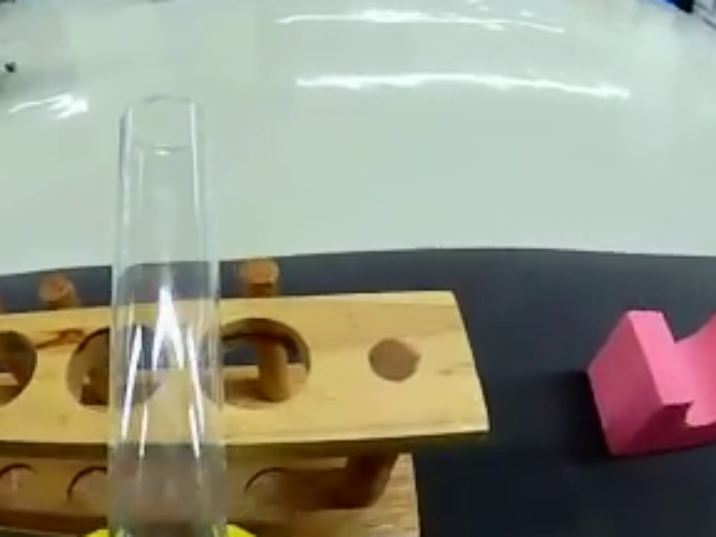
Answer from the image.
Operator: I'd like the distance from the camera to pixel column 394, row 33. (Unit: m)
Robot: 2.70m
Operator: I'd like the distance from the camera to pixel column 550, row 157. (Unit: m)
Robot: 1.96m
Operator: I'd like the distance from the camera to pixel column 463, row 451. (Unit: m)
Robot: 0.18m
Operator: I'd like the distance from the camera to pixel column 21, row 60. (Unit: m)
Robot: 2.54m
